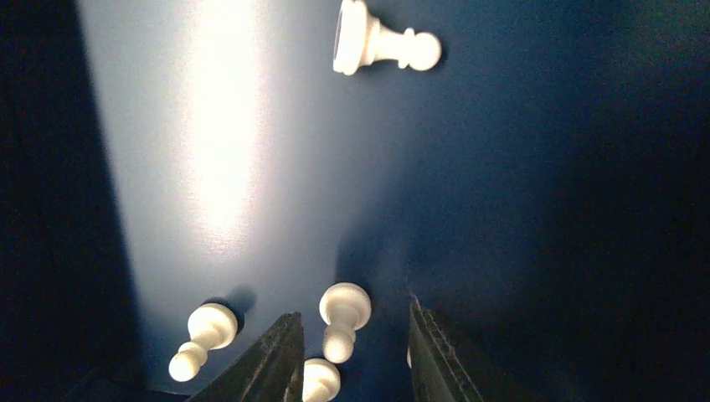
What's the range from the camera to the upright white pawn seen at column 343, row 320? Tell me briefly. Maybe 4.1 inches.
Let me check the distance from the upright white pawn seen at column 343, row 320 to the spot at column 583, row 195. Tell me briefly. Roughly 2.9 inches.
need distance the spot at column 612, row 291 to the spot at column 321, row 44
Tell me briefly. My estimate is 4.2 inches.
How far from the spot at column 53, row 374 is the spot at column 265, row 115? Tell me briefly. Just about 4.5 inches.
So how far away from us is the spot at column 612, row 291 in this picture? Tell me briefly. That's 4.1 inches.
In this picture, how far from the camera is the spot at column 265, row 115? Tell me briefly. It's 3.8 inches away.
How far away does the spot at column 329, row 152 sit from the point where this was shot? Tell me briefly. Somewhere near 3.9 inches.
